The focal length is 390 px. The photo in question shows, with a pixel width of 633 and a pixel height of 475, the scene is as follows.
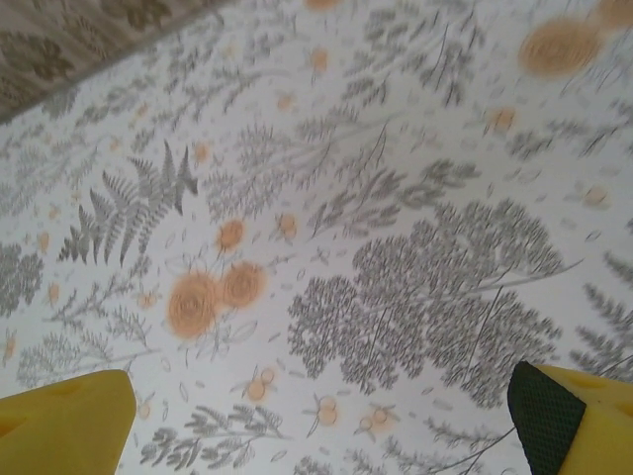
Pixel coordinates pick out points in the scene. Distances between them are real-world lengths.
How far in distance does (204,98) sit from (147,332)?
196 millimetres

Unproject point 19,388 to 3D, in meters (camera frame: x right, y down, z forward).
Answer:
(-0.248, 0.125, 0.316)

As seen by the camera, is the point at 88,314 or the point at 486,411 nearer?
the point at 486,411

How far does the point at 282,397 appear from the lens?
0.749 feet

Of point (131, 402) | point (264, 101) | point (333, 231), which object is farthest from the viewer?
point (264, 101)

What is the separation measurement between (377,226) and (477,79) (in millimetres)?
111

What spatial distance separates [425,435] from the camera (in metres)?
0.19

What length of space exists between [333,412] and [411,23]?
0.853 feet

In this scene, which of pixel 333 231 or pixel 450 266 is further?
pixel 333 231

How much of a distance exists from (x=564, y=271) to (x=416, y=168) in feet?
0.32

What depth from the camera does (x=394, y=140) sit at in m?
0.25

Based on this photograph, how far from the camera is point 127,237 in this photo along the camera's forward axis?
31.8 cm

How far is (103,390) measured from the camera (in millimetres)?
81

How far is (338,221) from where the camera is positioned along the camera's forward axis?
247mm

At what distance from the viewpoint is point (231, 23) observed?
0.34 meters

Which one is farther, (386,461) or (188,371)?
(188,371)

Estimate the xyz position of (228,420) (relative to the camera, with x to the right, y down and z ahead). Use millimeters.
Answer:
(-56, 113, 237)

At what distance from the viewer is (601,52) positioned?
0.21 meters

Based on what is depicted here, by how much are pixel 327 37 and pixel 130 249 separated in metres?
0.23

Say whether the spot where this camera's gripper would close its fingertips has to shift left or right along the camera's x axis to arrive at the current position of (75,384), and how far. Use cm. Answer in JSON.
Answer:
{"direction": "left", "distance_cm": 5.2}

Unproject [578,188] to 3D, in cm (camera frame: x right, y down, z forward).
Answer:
(13.5, -2.5, 19.9)

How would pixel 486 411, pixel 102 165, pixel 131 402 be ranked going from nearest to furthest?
1. pixel 131 402
2. pixel 486 411
3. pixel 102 165

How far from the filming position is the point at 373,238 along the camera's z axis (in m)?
0.23

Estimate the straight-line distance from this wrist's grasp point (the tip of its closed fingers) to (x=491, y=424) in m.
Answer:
0.13

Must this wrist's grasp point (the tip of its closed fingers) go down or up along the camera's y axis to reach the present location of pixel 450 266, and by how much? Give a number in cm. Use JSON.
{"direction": "up", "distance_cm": 1.9}

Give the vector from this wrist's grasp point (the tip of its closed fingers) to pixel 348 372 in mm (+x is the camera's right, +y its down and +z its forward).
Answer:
(15, 41, 124)

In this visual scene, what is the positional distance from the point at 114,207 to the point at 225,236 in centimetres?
12.7
